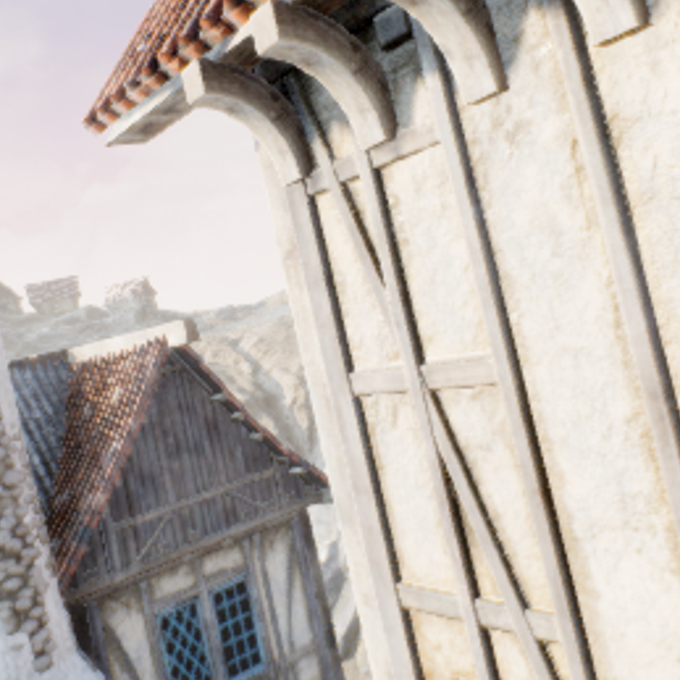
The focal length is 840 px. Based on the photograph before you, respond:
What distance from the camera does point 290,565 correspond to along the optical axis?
1281 cm

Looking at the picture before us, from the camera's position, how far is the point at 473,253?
3.03 meters

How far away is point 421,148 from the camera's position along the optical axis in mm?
3128

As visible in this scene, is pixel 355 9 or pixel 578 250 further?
pixel 355 9

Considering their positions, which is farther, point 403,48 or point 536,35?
point 403,48

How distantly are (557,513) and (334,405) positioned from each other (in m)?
1.12

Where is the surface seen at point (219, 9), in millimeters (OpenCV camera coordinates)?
(-485, -1319, 3180)

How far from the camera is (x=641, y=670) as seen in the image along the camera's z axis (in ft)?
9.63

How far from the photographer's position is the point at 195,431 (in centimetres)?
1176

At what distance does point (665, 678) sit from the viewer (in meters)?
2.88

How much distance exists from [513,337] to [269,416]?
48.5 meters

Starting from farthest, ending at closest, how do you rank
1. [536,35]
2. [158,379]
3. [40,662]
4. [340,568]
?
[340,568] → [158,379] → [40,662] → [536,35]

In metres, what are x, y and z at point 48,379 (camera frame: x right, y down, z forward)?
(-4.66, 0.59, 12.97)

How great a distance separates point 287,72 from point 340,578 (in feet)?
119

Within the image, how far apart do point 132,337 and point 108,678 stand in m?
4.43

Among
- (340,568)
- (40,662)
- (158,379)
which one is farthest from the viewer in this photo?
(340,568)

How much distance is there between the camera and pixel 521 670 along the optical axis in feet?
11.0

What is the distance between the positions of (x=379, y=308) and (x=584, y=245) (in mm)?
999

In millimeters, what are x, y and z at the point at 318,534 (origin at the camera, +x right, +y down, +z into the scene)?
(-1269, 9001, 41258)

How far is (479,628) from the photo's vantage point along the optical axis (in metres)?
3.41

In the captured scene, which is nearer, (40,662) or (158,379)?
(40,662)

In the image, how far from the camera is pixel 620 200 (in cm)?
260

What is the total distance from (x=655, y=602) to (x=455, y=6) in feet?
6.48
